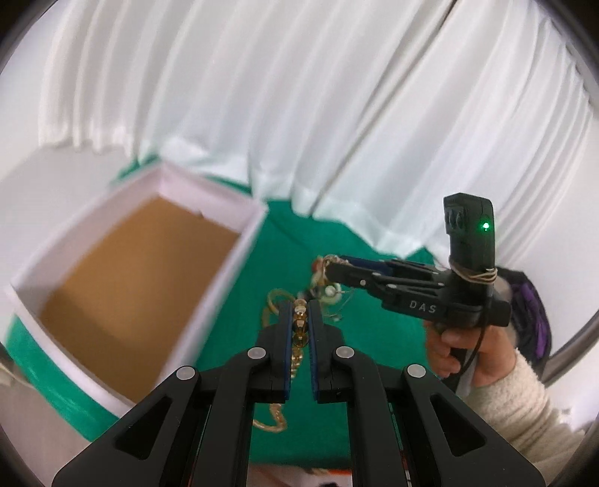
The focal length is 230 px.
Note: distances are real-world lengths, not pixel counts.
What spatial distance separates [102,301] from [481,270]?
50.7cm

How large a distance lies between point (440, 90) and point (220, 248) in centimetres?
75.5

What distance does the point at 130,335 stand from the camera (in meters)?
0.282

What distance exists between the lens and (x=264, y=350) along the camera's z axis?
7.7 cm

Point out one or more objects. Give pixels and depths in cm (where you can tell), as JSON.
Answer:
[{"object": "white box", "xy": [240, 244], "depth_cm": 41.9}, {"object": "gold chain", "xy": [277, 420]}, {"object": "dark bag", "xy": [532, 318]}]

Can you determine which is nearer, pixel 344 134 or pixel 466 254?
pixel 466 254

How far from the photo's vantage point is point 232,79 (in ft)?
1.610

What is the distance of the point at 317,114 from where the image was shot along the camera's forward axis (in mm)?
567

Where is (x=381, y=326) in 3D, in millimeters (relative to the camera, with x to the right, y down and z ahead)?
(214, 196, 541)

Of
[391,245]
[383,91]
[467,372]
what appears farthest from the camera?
[391,245]

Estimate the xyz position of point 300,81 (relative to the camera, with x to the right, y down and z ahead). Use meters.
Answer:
(0.005, -0.439, 0.493)

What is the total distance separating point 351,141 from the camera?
0.610m

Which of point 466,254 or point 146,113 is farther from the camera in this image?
point 146,113

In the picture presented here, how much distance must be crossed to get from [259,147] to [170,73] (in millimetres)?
360

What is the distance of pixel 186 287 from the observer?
397 millimetres

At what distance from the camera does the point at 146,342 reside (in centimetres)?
29.0

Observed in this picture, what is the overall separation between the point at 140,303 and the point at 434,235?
3.467 ft

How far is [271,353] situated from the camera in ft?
0.259
